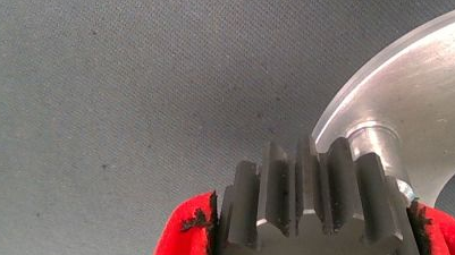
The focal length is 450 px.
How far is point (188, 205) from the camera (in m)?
0.087
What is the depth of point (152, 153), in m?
0.151
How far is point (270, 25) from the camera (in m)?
0.126
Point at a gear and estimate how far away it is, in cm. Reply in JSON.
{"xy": [316, 227], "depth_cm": 7.7}
